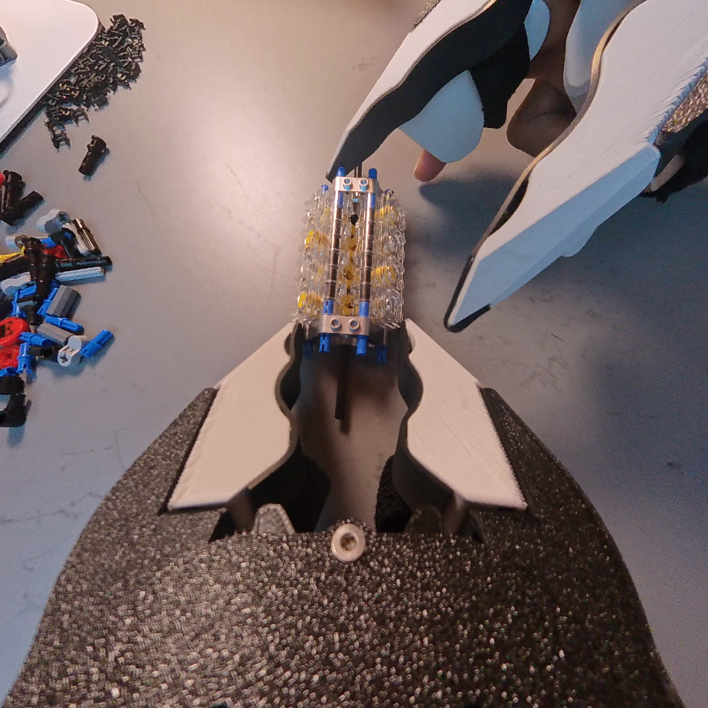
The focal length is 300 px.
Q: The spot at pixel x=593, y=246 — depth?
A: Depth: 16.6 cm.
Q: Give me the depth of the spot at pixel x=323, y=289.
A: The camera is 13.7 cm from the spot at pixel x=323, y=289.
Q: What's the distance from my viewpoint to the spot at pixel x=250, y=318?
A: Close to 15.7 cm.
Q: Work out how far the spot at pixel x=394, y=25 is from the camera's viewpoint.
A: Its depth is about 21.4 cm.
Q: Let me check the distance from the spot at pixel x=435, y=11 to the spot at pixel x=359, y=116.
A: Best guess: 4.4 cm.
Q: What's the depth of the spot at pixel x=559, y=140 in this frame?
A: I'd estimate 8.4 cm.
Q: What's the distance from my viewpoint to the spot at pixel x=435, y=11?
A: Approximately 11.7 cm.
